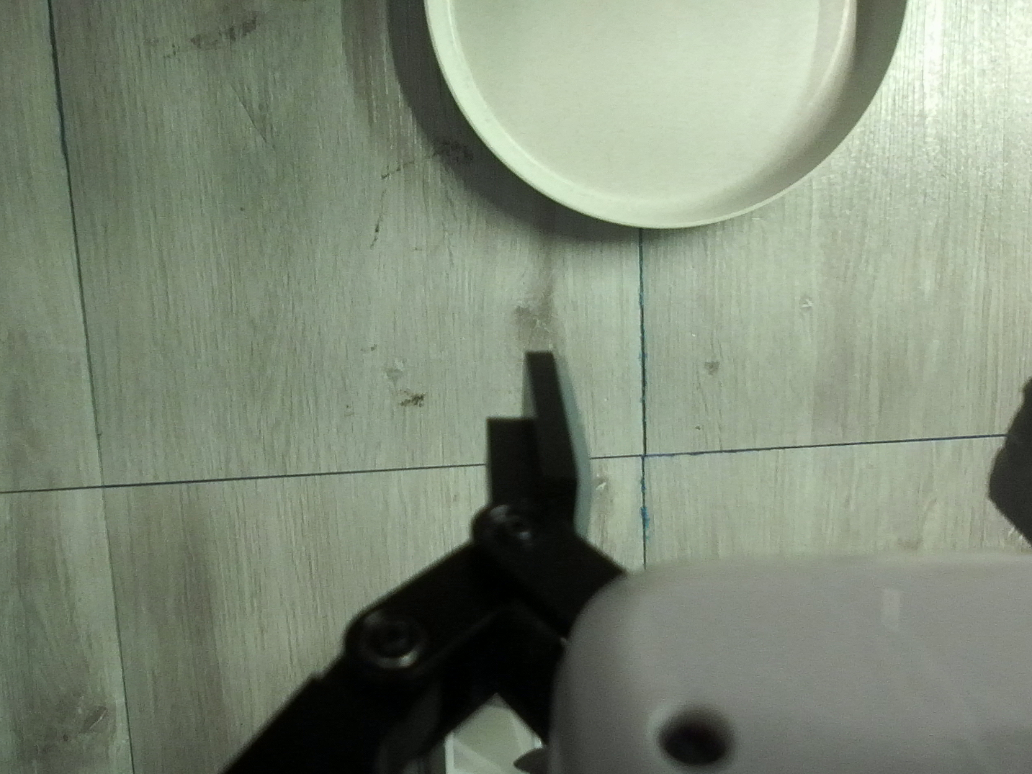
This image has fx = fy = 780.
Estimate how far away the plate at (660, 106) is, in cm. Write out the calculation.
Real span ≈ 21.2 cm
Opposite edges: (464, 113), (862, 113)
Span in pixels = 862 - 464 = 398 px
Depth = focal length × real span / span in pixels = 780 × 21.2 / 398 = 41.5 cm
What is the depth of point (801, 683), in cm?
6.9
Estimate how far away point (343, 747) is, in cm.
8.7
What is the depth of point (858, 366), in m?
0.449
